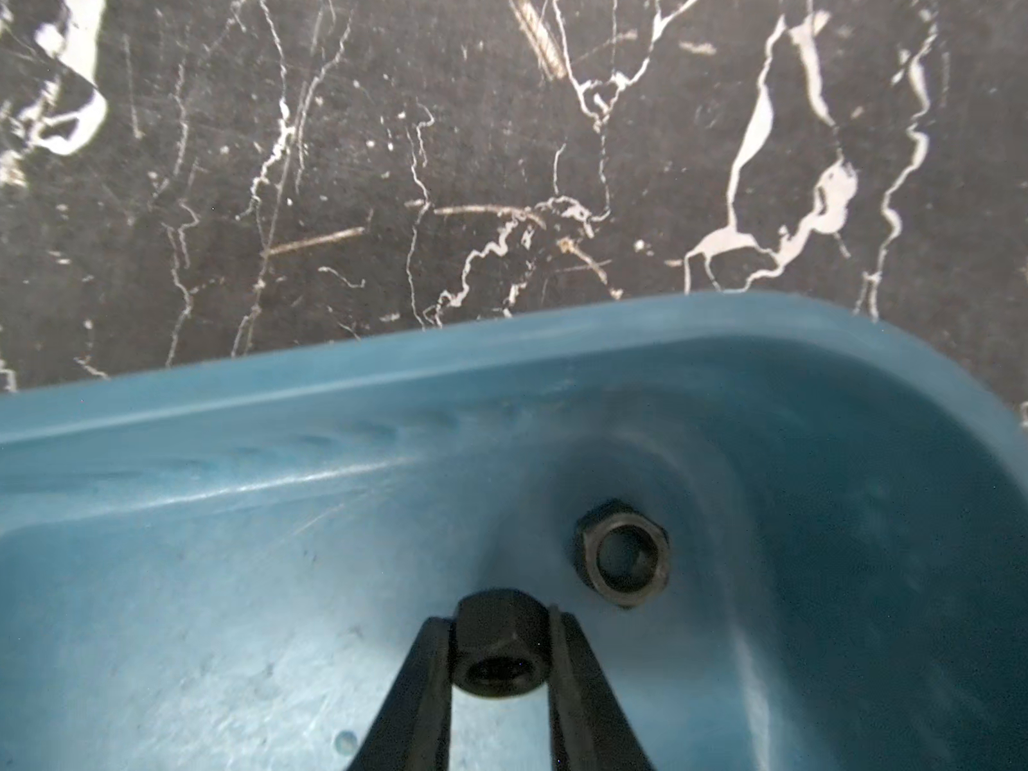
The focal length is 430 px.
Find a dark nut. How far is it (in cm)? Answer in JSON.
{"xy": [619, 539], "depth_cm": 11.0}
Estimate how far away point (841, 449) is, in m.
0.074
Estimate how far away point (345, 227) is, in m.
0.121
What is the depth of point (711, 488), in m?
0.112
